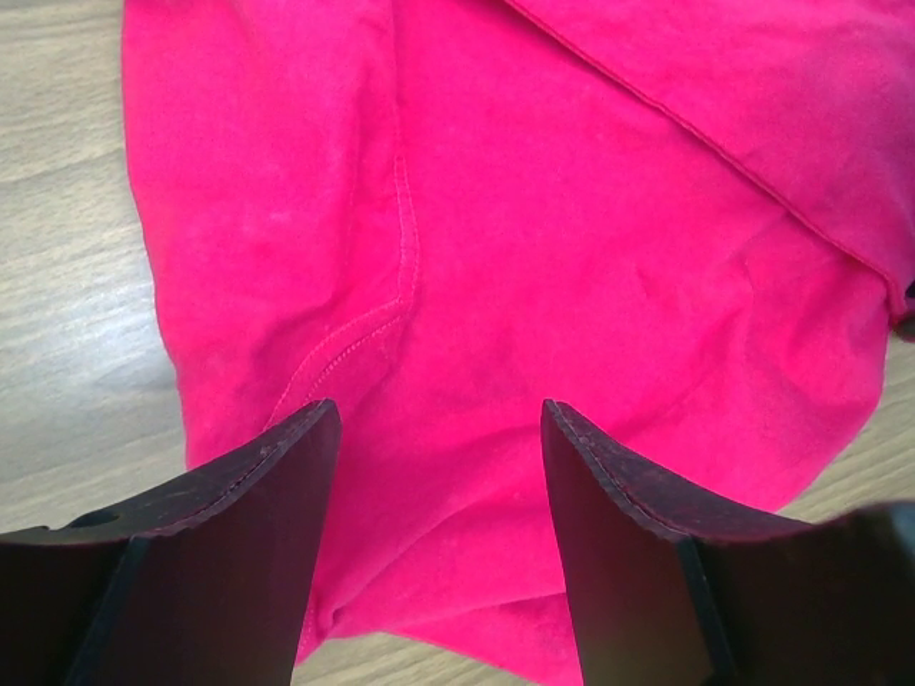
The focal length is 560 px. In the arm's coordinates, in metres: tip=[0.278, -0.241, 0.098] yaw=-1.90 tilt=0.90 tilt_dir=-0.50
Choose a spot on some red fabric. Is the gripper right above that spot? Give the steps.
Red fabric: pixel (646, 227)
Going straight down, the gripper lands at: (407, 389)
Offset right in the image: about 0.108 m
Offset up in the image: about 0.068 m
Image right, in the arm's axes = (cos(yaw), sin(yaw)) = (cos(-1.90), sin(-1.90)) = (-0.323, -0.946)
Image up, in the arm's axes = (-sin(yaw), cos(yaw)) = (0.946, -0.323)
Move = offset right * image right + offset up * image up = 0.108 * (-0.323, -0.946) + 0.068 * (0.946, -0.323) = (0.029, -0.124) m
Goal = tip + move = (0.278, -0.241) + (0.029, -0.124) = (0.307, -0.365) m
Length of the move = sqrt(0.029^2 + (-0.124)^2) = 0.127 m
Lined up (within 0.02 m)? 0.127 >= 0.02, so no
